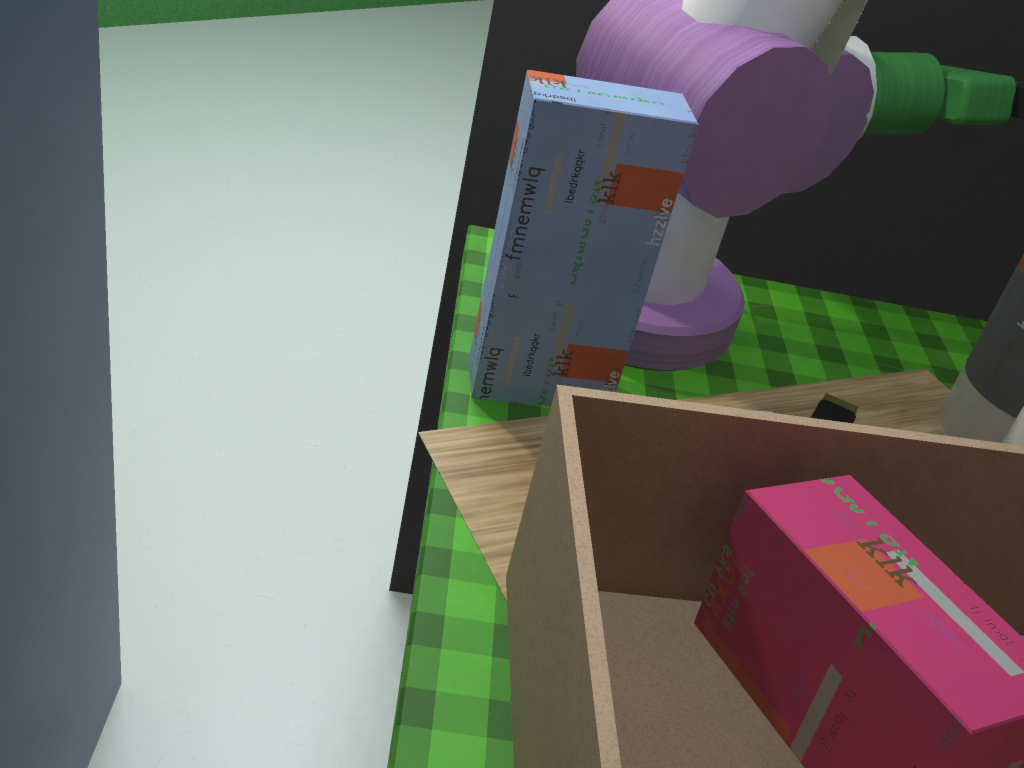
- How far off is the box seen at <576, 235> from whoever took this picture? A rough figure will do. Tell me briefly.
- About 587 mm.
- Estimate the distance from the camera to the spot at pixel <221, 459>. A rough figure will do. Tell me briefly.
- That's 1486 mm.
- What's the distance from my viewpoint to the spot at pixel <836, 471>? A rough figure will do. Tell me briefly.
- About 496 mm from the camera.
- How long would a straight line from the spot at pixel <966, 499> to the box seen at <576, 235> be? A rough figure will do. Tell me briefly.
- I get 236 mm.
- I need to know if the spot at pixel <594, 457> is closer than 900 mm to the camera. Write 1 for yes and 0 for no.
- 1
